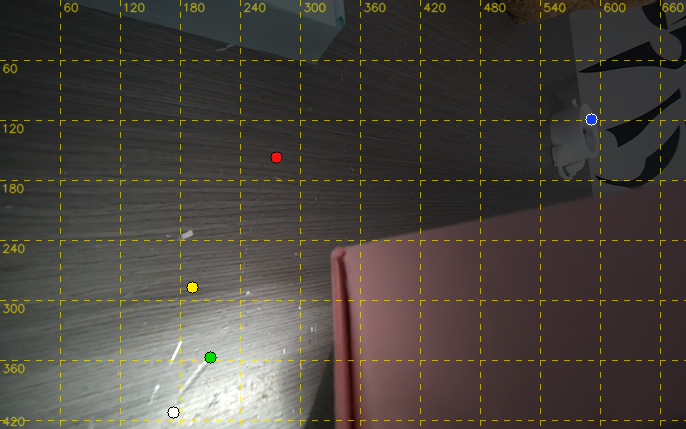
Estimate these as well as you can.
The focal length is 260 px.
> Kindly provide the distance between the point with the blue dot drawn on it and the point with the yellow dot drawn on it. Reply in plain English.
Somewhere around 609 mm.
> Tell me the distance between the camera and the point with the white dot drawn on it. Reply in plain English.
Depth: 144 mm.
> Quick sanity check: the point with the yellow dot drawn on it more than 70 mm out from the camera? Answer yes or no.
yes
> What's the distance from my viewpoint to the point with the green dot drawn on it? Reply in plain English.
The point with the green dot drawn on it sits about 154 mm away.
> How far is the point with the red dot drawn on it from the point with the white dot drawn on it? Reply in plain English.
~145 mm
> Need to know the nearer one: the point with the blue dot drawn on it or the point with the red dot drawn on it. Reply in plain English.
The point with the red dot drawn on it is closer.
